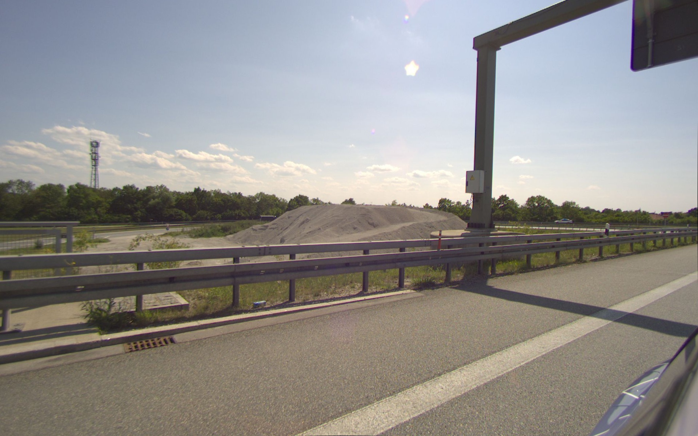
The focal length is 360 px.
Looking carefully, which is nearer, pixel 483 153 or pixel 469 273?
pixel 469 273

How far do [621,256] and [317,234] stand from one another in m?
44.2

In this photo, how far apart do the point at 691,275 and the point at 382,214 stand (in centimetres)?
5760

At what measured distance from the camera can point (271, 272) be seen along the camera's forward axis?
37403 millimetres

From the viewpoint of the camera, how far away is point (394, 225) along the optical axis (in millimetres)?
64107

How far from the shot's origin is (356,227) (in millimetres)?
60662

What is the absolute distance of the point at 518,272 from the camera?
31.3 feet

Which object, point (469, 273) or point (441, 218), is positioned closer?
point (469, 273)

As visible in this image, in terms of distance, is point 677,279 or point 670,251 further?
point 670,251

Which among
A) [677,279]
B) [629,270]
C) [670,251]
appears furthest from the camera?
[670,251]

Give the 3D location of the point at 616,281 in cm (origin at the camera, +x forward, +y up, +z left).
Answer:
(816, -148, -615)

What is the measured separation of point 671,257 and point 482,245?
360 inches

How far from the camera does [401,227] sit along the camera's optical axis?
189 feet

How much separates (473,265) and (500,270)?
2.71ft

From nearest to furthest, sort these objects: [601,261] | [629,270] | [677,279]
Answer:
[677,279] < [629,270] < [601,261]

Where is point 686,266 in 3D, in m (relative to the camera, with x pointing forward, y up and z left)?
(10.95, -1.54, -10.37)

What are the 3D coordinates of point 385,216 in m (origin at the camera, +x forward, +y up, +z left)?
(66.80, -0.41, -7.55)

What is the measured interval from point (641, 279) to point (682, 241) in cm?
1931

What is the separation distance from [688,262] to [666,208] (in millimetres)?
53962

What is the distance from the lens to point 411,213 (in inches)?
2893

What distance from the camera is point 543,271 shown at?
9.64m

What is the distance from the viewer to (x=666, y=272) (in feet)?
32.0

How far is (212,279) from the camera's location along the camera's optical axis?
3509 centimetres
